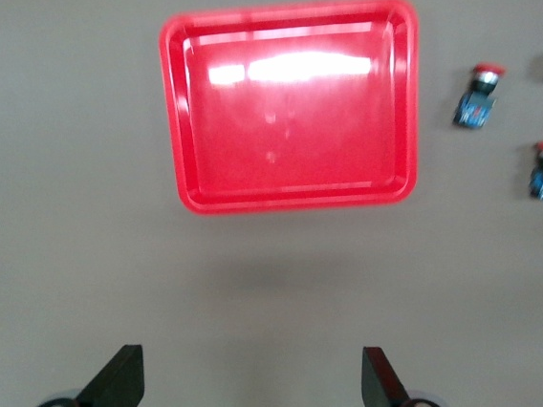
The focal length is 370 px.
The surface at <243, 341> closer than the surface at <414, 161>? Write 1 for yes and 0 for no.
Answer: 0
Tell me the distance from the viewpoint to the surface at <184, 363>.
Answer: The surface at <184, 363> sits about 24.0 in away.
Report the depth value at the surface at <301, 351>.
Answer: That's 23.4 in.
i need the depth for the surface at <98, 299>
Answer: That's 23.3 in.
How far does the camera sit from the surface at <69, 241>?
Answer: It's about 22.5 in away.
